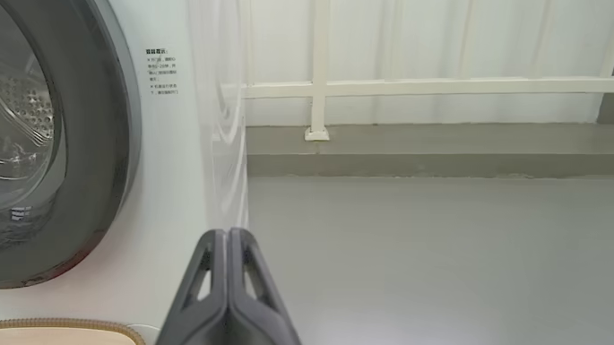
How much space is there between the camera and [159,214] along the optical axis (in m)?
0.481

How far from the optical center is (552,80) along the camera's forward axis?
1333 millimetres

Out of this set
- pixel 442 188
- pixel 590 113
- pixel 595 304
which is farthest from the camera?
pixel 590 113

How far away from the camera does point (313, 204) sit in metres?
1.120

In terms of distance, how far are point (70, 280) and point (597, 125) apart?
1457 mm

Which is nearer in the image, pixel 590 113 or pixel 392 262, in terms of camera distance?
pixel 392 262

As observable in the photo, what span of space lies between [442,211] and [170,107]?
32.01 inches

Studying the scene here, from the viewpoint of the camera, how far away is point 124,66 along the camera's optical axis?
38.1cm

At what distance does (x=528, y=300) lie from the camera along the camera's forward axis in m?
0.821

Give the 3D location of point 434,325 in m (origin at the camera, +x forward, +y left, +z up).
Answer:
(0.761, -0.198, -0.245)

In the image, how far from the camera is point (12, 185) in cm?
49.5

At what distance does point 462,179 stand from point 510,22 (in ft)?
1.440

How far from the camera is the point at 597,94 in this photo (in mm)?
1432

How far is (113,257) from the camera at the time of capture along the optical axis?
505mm

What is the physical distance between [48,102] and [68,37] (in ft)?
0.461

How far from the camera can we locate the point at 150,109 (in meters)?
0.428

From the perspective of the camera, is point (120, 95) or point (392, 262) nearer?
point (120, 95)

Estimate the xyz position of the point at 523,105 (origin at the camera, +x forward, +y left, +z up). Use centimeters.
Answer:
(143.2, -62.0, 19.8)

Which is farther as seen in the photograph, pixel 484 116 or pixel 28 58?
pixel 484 116

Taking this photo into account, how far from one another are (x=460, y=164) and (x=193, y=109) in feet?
3.234

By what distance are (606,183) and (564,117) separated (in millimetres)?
287

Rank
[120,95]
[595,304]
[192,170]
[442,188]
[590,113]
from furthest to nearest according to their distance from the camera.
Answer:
[590,113] > [442,188] > [595,304] > [192,170] > [120,95]

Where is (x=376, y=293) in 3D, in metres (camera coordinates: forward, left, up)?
(0.831, -0.120, -0.215)
